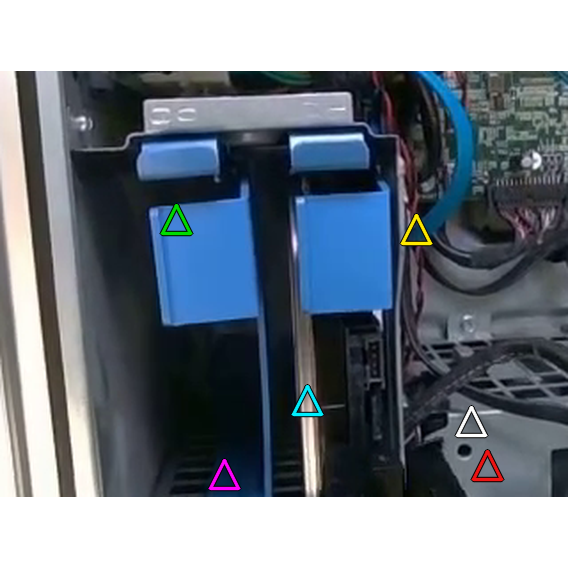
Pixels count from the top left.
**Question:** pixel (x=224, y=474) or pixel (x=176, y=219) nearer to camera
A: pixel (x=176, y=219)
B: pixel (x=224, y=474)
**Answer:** A

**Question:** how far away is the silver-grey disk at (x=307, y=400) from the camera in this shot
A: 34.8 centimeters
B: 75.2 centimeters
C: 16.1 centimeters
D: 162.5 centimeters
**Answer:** C

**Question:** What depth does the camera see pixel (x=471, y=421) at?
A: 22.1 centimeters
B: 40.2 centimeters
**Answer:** A

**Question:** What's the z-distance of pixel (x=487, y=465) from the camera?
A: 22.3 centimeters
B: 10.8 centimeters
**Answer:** A

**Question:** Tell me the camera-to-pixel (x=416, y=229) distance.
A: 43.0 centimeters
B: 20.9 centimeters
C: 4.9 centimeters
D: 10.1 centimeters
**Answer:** B

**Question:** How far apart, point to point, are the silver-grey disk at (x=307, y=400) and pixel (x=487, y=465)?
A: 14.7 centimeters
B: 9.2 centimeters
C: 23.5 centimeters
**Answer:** B

